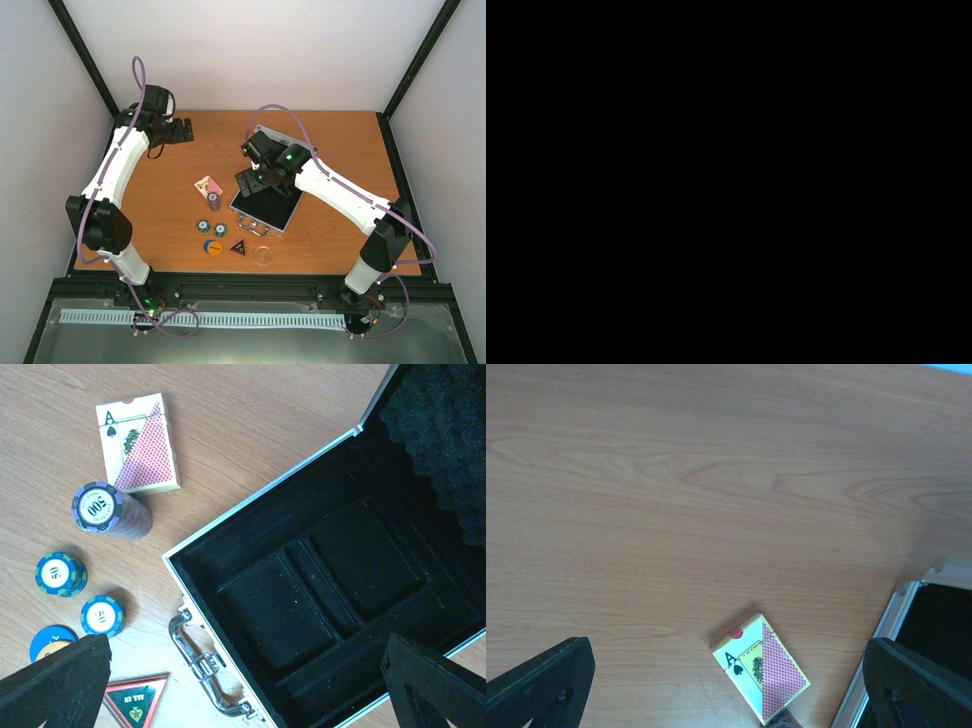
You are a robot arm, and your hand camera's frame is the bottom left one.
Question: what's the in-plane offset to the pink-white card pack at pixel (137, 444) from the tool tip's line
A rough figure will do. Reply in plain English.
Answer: Move the gripper 105 mm left and 37 mm up.

